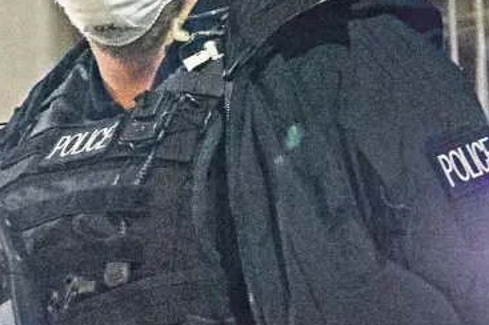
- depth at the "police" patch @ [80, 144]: 2.0 m
